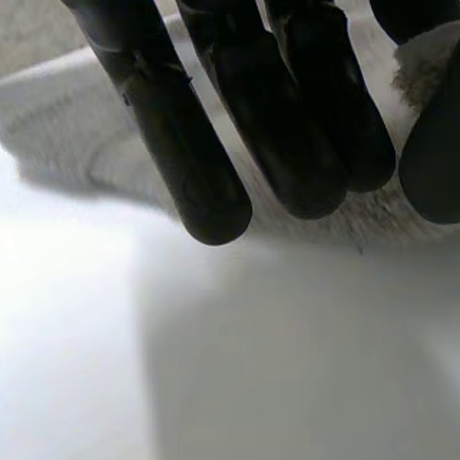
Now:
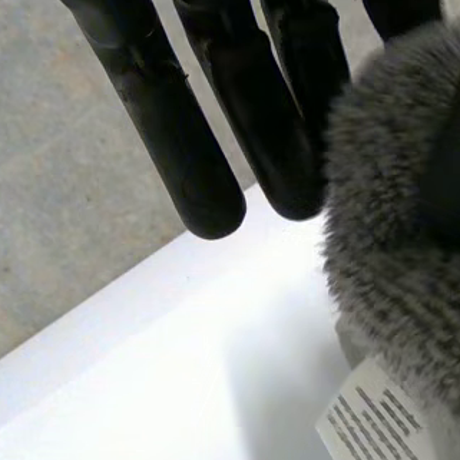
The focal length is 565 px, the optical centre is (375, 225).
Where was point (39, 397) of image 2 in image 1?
out of view
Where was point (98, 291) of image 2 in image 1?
out of view
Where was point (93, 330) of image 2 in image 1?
out of view
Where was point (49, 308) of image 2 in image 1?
out of view
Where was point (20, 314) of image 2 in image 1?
out of view
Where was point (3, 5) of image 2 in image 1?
out of view
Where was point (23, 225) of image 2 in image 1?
out of view
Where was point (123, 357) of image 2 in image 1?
out of view
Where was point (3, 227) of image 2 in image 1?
out of view
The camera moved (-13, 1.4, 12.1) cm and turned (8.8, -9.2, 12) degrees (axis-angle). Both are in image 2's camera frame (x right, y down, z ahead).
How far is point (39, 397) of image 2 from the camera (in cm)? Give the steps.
Same point in image 1: out of view, so can't triangulate
Depth ≈ 34.3 cm
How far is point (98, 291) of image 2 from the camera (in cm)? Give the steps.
Same point in image 1: out of view, so can't triangulate
Depth ≈ 47.2 cm
